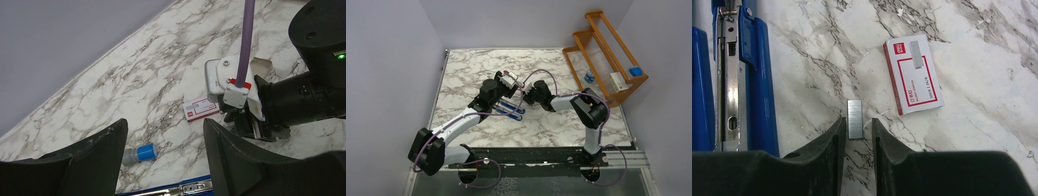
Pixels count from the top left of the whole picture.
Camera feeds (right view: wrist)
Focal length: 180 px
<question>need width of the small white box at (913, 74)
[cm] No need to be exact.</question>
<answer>4 centimetres</answer>
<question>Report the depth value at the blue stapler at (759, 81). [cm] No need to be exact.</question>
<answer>14 centimetres</answer>
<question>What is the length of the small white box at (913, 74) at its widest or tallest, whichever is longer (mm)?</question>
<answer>68 millimetres</answer>
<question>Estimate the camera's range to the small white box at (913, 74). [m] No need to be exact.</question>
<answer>0.16 metres</answer>
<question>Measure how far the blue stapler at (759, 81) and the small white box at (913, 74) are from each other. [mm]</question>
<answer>130 millimetres</answer>
